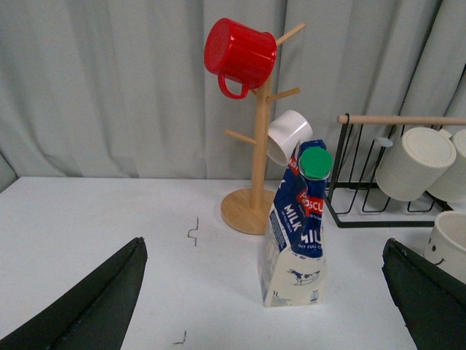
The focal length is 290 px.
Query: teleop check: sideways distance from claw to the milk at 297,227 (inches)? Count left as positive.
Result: -2.4
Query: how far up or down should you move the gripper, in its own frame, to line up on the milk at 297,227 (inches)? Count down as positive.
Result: 5.3
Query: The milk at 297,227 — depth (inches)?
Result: 12.4
